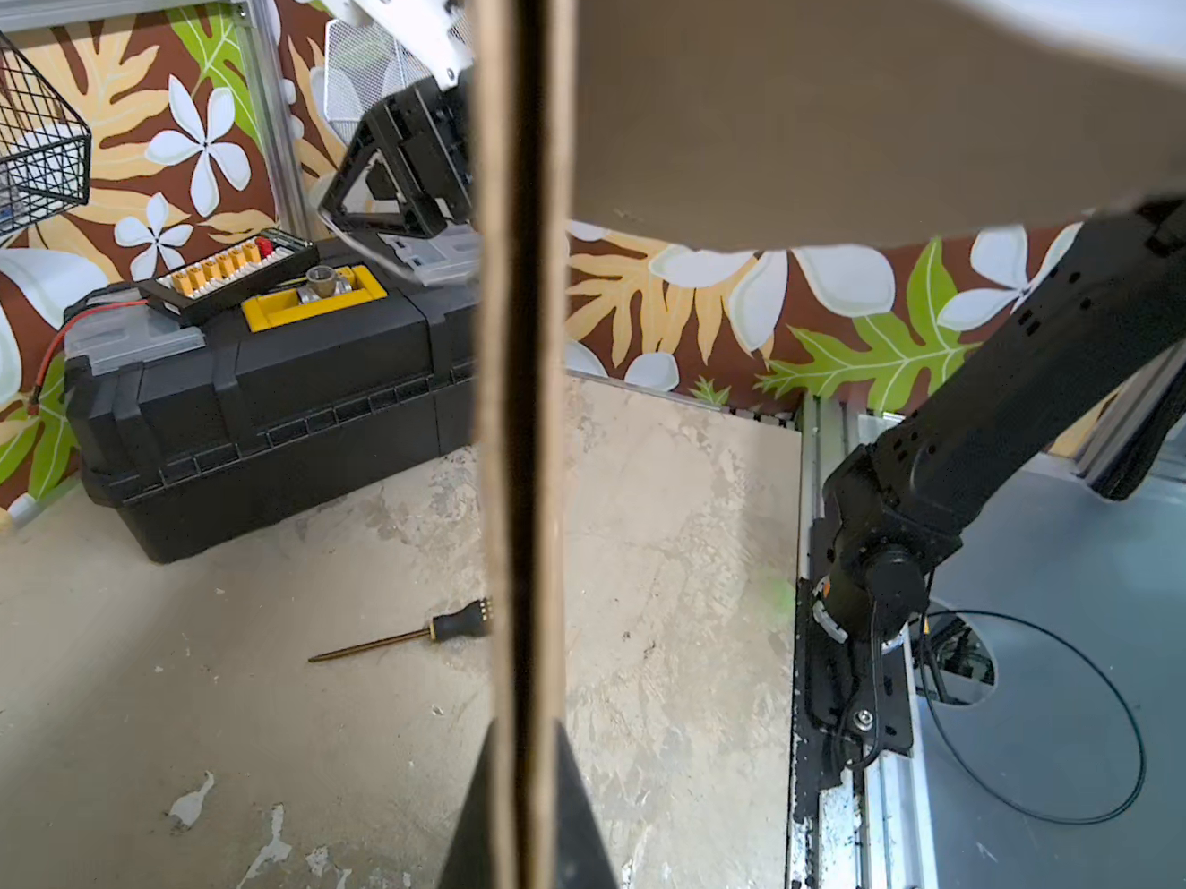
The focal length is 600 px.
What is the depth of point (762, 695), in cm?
46.9
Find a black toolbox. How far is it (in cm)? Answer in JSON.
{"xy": [228, 434], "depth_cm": 50.3}
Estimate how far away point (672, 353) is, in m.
0.792
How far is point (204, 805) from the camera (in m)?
0.405
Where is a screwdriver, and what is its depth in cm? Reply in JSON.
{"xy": [461, 625], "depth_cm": 49.0}
